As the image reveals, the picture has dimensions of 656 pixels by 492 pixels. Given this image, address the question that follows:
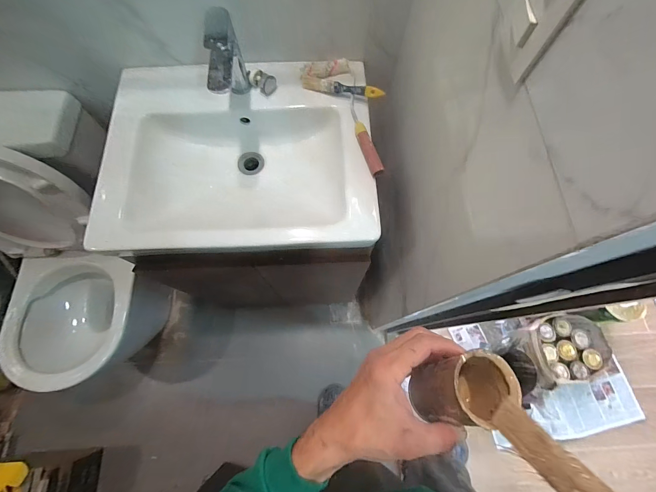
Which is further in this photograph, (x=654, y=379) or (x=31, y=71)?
(x=654, y=379)

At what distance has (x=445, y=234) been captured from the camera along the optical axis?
664mm

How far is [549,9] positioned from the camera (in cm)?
23.7

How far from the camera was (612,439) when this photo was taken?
1.252 m

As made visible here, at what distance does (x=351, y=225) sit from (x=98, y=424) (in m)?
1.389

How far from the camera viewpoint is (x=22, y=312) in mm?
1045

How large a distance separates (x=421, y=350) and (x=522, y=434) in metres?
0.086

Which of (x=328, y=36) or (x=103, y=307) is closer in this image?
(x=328, y=36)

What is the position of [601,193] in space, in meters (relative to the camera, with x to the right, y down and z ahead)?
(0.189, -0.036, 0.213)

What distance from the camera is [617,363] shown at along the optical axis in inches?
52.16

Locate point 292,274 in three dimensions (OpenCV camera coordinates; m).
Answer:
(-0.160, 0.127, 1.387)

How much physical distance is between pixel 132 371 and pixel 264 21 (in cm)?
138.0

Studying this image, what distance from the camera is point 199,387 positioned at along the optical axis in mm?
1346

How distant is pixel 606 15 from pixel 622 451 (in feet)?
5.678

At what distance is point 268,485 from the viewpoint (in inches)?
10.44

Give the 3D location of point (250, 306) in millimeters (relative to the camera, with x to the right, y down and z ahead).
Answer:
(-346, 271, 1396)

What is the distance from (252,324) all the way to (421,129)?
42.38 inches

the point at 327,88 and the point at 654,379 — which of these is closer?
the point at 327,88

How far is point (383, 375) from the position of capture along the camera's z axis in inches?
10.08

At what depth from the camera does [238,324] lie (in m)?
1.401

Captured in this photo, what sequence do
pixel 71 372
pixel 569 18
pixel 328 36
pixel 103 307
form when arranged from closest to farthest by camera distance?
pixel 569 18 → pixel 328 36 → pixel 71 372 → pixel 103 307

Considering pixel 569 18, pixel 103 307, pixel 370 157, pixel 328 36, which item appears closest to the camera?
pixel 569 18

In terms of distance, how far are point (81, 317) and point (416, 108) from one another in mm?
1341
